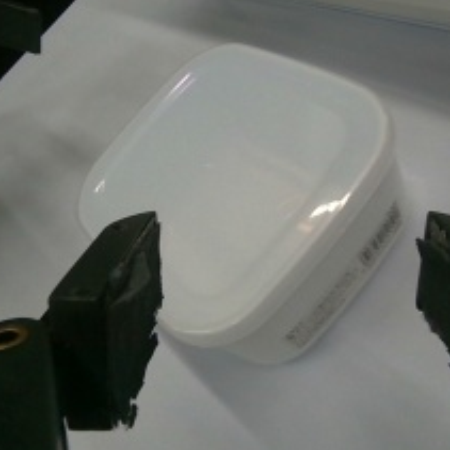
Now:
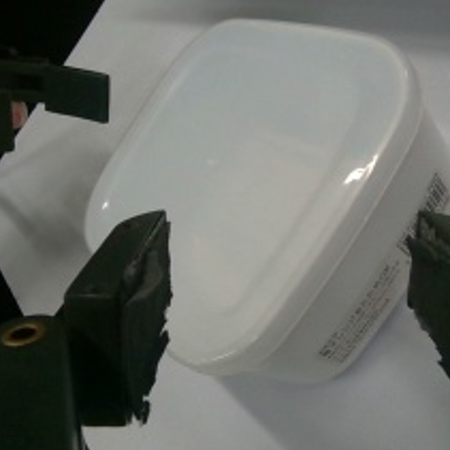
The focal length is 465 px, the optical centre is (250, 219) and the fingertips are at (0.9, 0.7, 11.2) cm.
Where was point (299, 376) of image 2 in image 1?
[262, 354]
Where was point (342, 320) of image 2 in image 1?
[307, 313]
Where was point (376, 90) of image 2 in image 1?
[360, 131]
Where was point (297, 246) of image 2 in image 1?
[283, 248]
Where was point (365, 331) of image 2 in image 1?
[323, 323]
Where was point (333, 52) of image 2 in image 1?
[326, 92]
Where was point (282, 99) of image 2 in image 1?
[277, 124]
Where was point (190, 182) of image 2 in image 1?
[185, 180]
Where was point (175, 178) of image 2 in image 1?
[170, 174]
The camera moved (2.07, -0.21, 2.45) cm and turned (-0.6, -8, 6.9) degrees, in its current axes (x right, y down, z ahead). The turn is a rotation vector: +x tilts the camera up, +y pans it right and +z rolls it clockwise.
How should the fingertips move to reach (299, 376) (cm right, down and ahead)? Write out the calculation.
Match in image 1: (262, 354)
Lens distortion: small
Corrected for the turn = (262, 354) rotated by (0.6, 8, -6.9) degrees = (344, 344)
Shift in x = 344 − 299 = 45 px
Pixels from centre = 344 − 250 = 94 px
Depth = (focal length × move right − pixels from centre × move ahead) / shift = (465 × 2.07 − 94 × 2.45) / 45 = (962.55 − 230.3) / 45 = 732.25 / 45 = 16.3 cm
Right of the camera = (x − centre x) × depth / focal length = (299 − 250) × 16.3 / 465 = 1.7 cm
Down from the camera = (y − centre y) × depth / focal length = (376 − 219) × 16.3 / 465 = 5.5 cm
Offset = (right, down, depth) − fingertips = (1.7, 5.5, 16.3) − (0.9, 0.7, 11.2) = (0.8, 4.8, 5.1) cm
Between the fingers? no
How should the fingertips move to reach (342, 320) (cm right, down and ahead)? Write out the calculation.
Match in image 1: (307, 313)
Lens distortion: small
Corrected for the turn = (307, 313) rotated by (0.6, 8, -6.9) degrees = (385, 299)
Shift in x = 385 − 342 = 43 px
Pixels from centre = 385 − 250 = 135 px
Depth = (focal length × move right − pixels from centre × move ahead) / shift = (465 × 2.07 − 135 × 2.45) / 43 = (962.55 − 330.75) / 43 = 631.8 / 43 = 14.7 cm
Right of the camera = (x − centre x) × depth / focal length = (342 − 250) × 14.7 / 465 = 2.9 cm
Down from the camera = (y − centre y) × depth / focal length = (320 − 219) × 14.7 / 465 = 3.2 cm
Offset = (right, down, depth) − fingertips = (2.9, 3.2, 14.7) − (0.9, 0.7, 11.2) = (2.0, 2.5, 3.5) cm
Between the fingers? no
